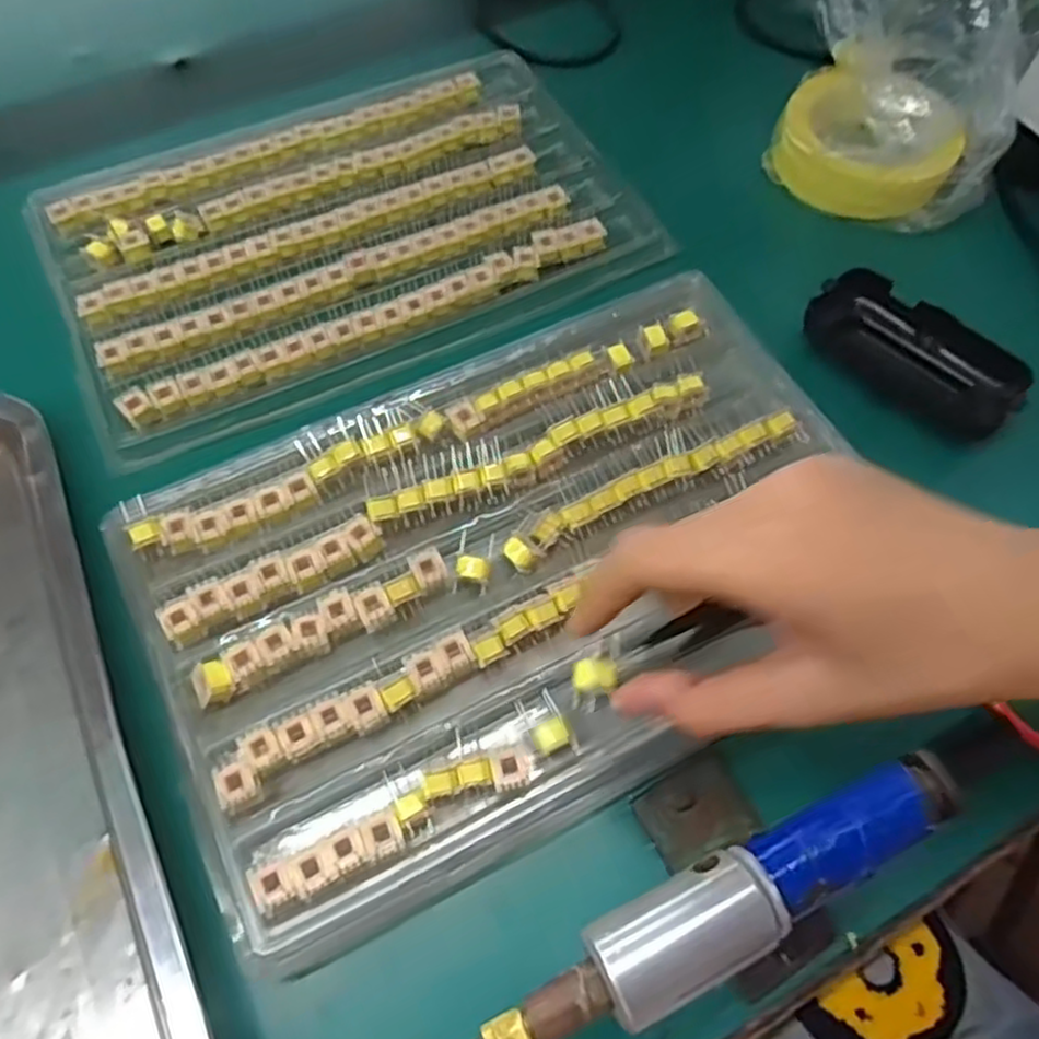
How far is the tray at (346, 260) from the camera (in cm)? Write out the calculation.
Edges: (78, 380), (648, 206)
Real span ≈ 34.8 cm
Apparent span = √((648 − 78)² + (380 − 206)²) = 596 px
Focal length ≈ 790 px
Distance from the camera = focal length × real span ÷ apparent span = 790 × 34.8 ÷ 596 = 46.1 cm
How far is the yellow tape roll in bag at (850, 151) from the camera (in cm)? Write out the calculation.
Edges: (785, 105), (944, 185)
Real span ≈ 10.7 cm
Apparent span = √((944 − 785)² + (185 − 105)²) = 178 px
Distance from the camera = focal length × real span ÷ apparent span = 790 × 10.7 ÷ 178 = 47.5 cm
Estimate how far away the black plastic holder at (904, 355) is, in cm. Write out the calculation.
Edges: (820, 291), (1011, 416)
Real span ≈ 12.0 cm
Apparent span = √((1011 − 820)² + (416 − 291)²) = 228 px
Distance from the camera = focal length × real span ÷ apparent span = 790 × 12.0 ÷ 228 = 41.6 cm
